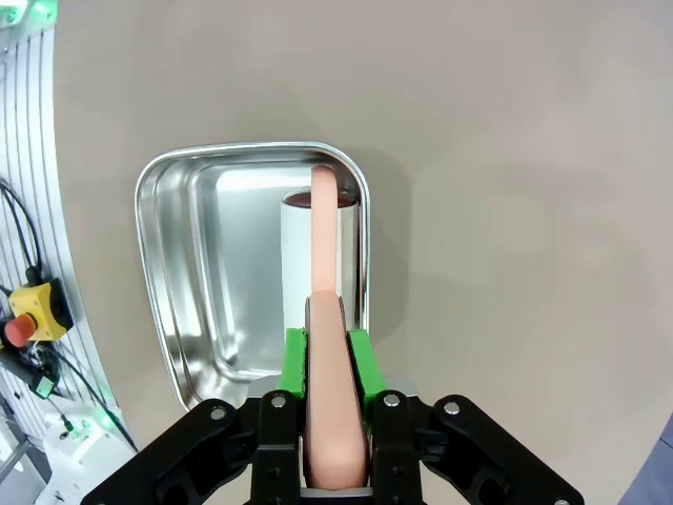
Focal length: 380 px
Input: Which is at less depth: the spot at pixel (37, 288) or the spot at pixel (331, 473)?
Output: the spot at pixel (331, 473)
Input: Checking: how far is the spot at pixel (220, 39) from my camera right now in centimetres?
Output: 20.8 centimetres
Input: The spot at pixel (12, 223) or the spot at pixel (191, 135): which one is nearer the camera?
Output: the spot at pixel (191, 135)
Input: Give the depth of the spot at pixel (267, 299) relative to the camera. Report lengths in centimetres.
Output: 26.1 centimetres
Input: In this photo, does the spot at pixel (17, 295) lie less than 20 centimetres from the point the shot was taken from?
Output: no
Input: In three-dimensional space, how far apart are the spot at pixel (17, 295) and the spot at pixel (191, 135) in centimetres?
Output: 42.2 centimetres
